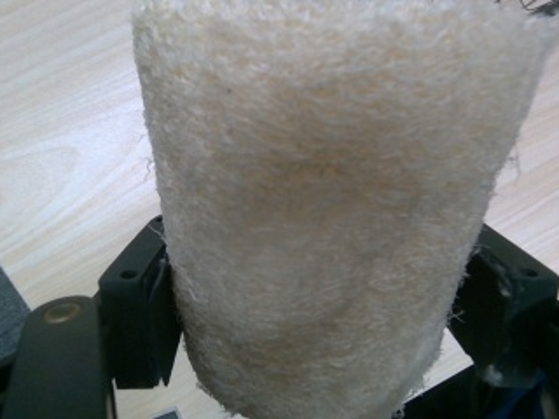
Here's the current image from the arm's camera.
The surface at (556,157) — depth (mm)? 255 mm
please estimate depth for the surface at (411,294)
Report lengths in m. 0.063 m
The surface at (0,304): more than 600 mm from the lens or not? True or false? True
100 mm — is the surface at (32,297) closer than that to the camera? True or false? False
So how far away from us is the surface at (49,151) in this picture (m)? 0.210 m
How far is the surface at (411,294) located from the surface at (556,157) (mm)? 258 mm
